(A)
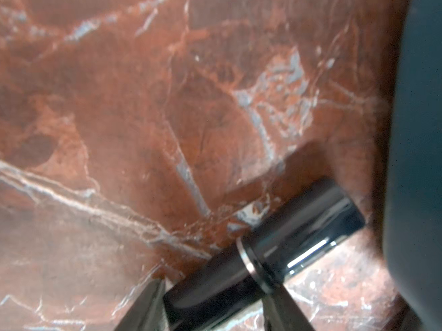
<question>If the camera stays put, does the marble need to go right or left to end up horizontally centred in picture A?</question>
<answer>Right</answer>
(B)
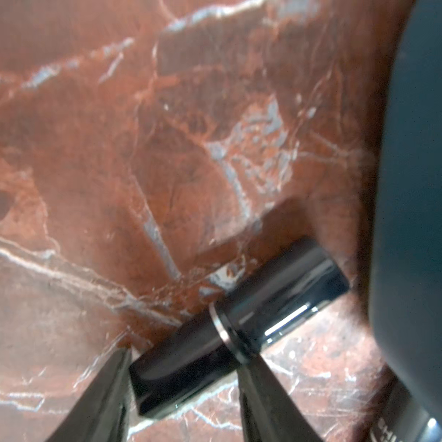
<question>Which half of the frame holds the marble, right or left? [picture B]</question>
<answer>Left</answer>
